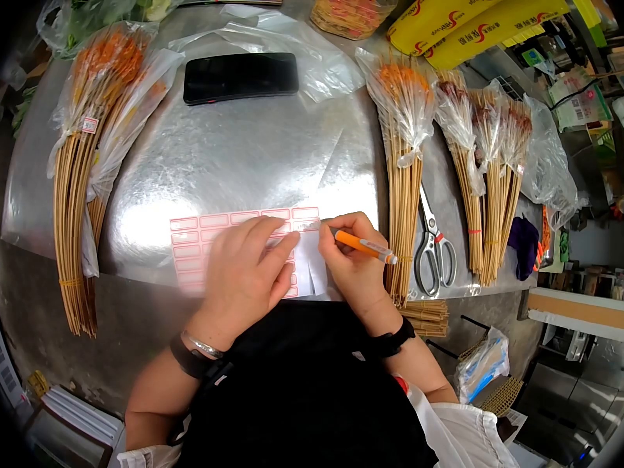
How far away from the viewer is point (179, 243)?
0.867 ft

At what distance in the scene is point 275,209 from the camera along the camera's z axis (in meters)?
0.301

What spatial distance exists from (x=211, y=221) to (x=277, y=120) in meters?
0.163

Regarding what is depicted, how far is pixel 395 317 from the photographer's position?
283 mm

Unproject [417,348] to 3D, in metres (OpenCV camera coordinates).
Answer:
(0.144, 0.158, 0.278)

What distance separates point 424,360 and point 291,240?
24.6 centimetres

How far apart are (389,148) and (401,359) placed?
296 millimetres

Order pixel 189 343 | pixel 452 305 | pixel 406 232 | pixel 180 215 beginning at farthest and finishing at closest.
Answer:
pixel 452 305 → pixel 406 232 → pixel 180 215 → pixel 189 343

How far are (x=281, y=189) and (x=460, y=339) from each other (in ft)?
5.341

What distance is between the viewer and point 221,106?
28.2 centimetres

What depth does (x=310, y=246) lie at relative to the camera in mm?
313

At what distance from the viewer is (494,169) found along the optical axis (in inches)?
13.41

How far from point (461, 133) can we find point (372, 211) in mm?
223

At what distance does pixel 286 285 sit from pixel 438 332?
2.506 ft

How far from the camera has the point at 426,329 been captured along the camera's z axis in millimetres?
794

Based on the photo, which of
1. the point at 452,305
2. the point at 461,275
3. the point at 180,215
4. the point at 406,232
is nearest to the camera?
the point at 180,215

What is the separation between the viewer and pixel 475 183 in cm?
34.3

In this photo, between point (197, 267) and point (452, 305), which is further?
point (452, 305)

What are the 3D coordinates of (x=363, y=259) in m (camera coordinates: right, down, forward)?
(0.058, 0.029, 0.267)

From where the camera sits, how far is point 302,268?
312mm

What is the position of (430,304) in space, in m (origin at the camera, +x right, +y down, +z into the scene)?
(0.443, 0.267, 0.791)

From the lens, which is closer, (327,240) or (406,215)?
(327,240)
